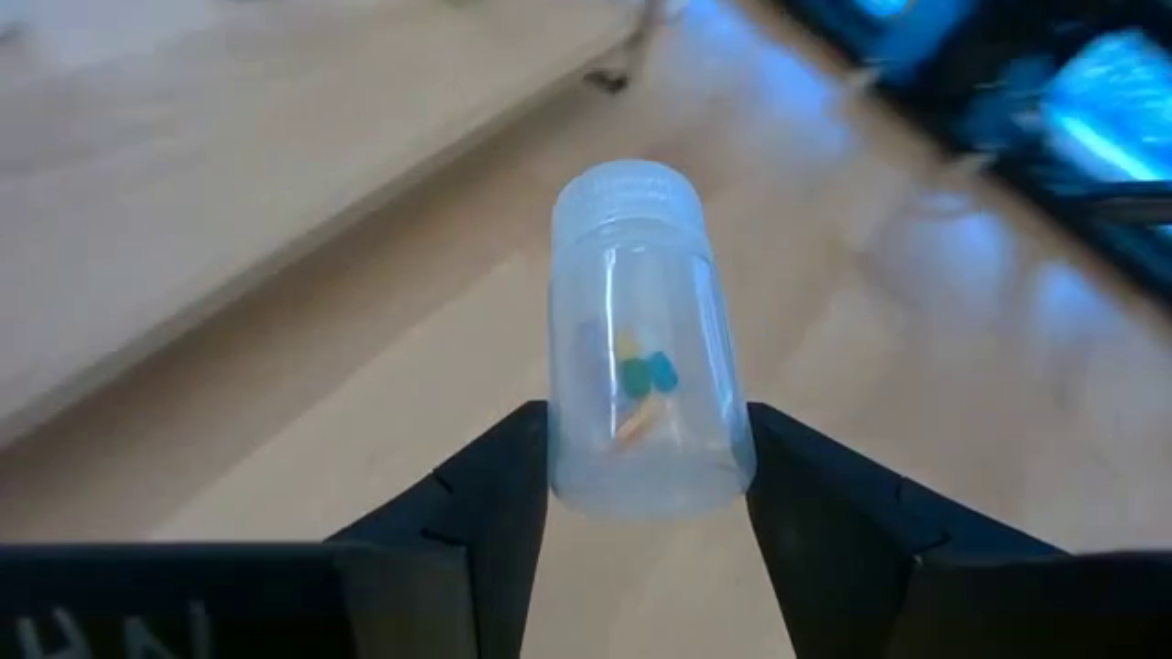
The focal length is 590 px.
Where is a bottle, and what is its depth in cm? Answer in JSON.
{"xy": [652, 458], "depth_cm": 8.6}
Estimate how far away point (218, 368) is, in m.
0.223
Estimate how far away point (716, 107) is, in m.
0.403
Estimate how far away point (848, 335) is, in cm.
33.5
